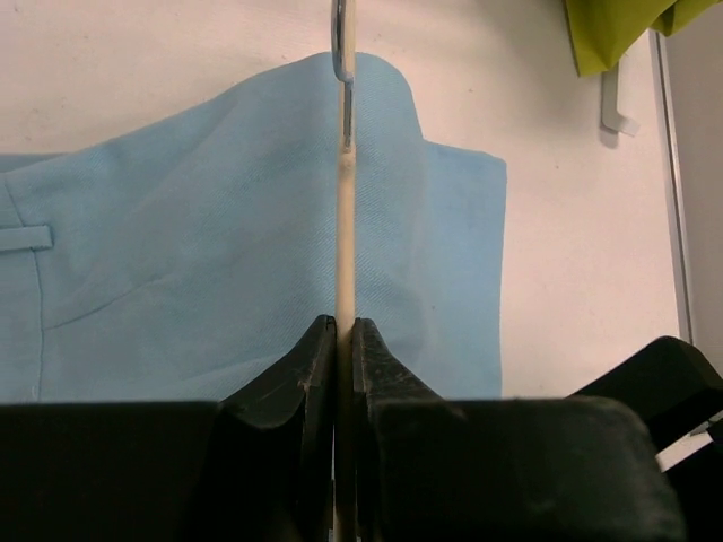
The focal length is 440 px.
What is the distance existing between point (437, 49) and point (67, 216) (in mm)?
342

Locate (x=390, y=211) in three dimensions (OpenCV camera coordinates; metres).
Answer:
(0.016, -0.041, 0.277)

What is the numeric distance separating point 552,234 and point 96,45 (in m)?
0.421

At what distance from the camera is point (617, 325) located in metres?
0.475

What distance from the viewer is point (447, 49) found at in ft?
1.379

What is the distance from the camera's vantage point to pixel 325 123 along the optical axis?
26.6 cm

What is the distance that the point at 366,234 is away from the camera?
0.266m

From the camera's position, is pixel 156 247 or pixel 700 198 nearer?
pixel 156 247

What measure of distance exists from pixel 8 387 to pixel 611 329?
0.521 meters

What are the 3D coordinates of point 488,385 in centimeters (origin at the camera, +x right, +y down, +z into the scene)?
(11.2, 9.8, 39.8)

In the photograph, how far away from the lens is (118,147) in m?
0.288

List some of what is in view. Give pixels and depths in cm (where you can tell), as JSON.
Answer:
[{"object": "trousers", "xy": [205, 250], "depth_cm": 27.7}, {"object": "hanger", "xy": [341, 226]}]

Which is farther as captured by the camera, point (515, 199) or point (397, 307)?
point (515, 199)

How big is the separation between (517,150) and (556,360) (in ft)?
0.699

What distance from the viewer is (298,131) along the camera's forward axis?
27.1cm

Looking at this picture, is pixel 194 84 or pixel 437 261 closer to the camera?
pixel 194 84

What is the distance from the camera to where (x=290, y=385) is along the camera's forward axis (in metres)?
0.087

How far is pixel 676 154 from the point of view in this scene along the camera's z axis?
0.568 metres
